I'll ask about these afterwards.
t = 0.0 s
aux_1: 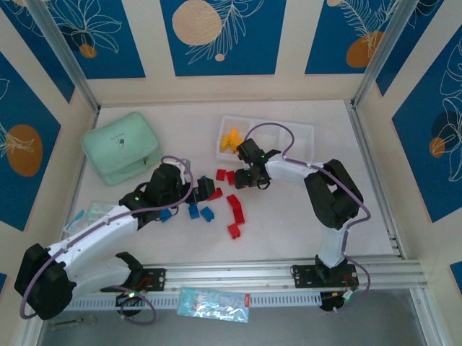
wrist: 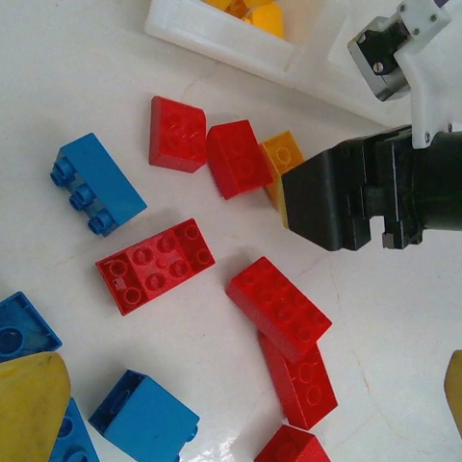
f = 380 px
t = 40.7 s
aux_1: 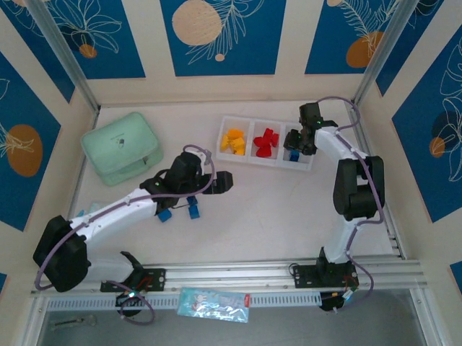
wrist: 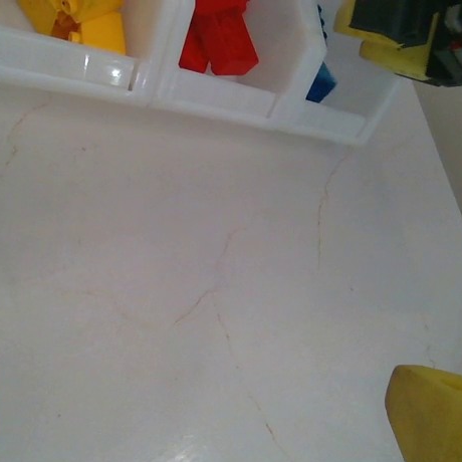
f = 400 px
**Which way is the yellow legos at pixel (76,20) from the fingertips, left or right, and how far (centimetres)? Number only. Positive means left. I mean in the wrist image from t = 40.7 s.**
6.7

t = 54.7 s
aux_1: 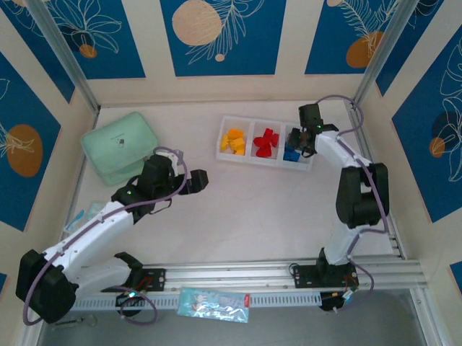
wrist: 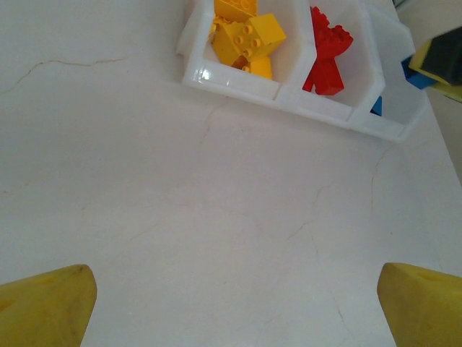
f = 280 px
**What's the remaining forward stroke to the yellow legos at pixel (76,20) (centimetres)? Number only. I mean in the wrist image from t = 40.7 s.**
20.2

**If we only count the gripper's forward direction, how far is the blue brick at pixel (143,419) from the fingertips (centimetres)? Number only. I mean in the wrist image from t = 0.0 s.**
5.4

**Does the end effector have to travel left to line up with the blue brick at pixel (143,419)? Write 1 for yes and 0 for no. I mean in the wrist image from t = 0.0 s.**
1

